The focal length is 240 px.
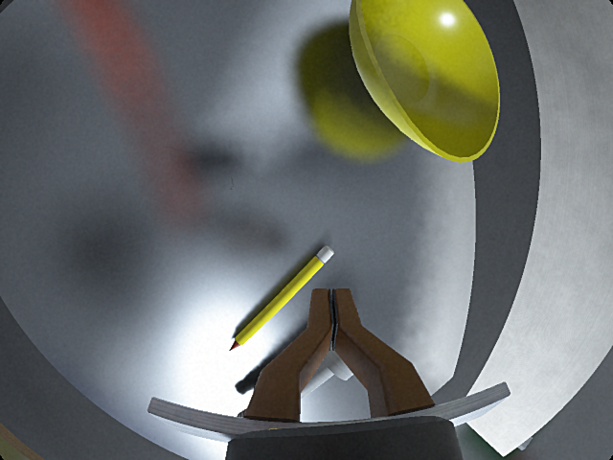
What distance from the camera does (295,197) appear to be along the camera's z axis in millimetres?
131

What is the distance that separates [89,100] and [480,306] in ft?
1.55

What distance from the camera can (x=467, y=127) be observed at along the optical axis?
13.0cm

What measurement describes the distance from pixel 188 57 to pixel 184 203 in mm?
77

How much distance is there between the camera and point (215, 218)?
0.12 metres

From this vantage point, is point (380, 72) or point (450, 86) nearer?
point (380, 72)

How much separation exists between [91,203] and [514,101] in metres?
0.45

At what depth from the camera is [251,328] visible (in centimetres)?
13.6

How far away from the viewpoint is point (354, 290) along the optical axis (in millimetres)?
166

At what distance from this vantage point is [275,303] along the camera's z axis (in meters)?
0.14

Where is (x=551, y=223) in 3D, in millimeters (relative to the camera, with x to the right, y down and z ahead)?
(475, -12, 282)

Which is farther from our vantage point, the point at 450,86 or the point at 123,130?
the point at 450,86

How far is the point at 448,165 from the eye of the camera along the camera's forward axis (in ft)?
0.56

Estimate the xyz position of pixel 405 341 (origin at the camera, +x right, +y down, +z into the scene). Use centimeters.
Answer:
(10.5, 11.9, 21.7)

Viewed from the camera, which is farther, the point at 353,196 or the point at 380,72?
the point at 353,196

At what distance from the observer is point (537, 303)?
1.053 ft

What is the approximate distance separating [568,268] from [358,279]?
18.85 inches
